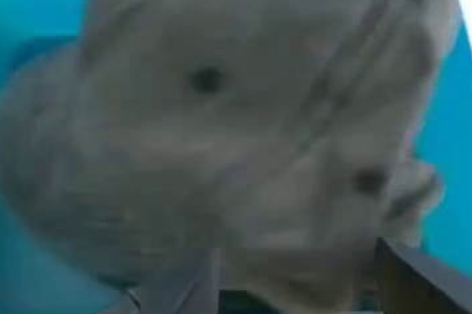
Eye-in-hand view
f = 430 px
jaw tips to the dark grey hat at <240, 123> forward along the approach axis: 1.6 cm
wrist-cam end effector alignment to the dark grey hat at <240, 123>: Left 1.7 cm / up 3.2 cm
